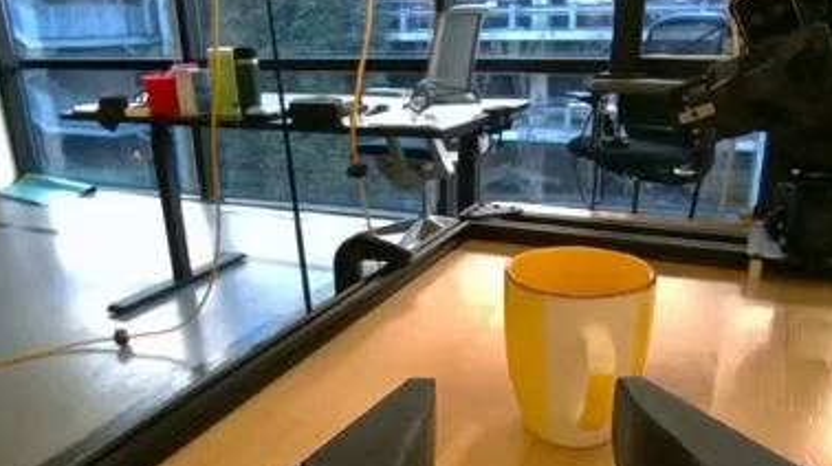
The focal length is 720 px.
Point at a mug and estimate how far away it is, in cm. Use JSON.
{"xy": [579, 341], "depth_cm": 38.0}
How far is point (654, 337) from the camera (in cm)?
57.5
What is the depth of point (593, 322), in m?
0.377
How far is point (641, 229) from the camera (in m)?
0.812
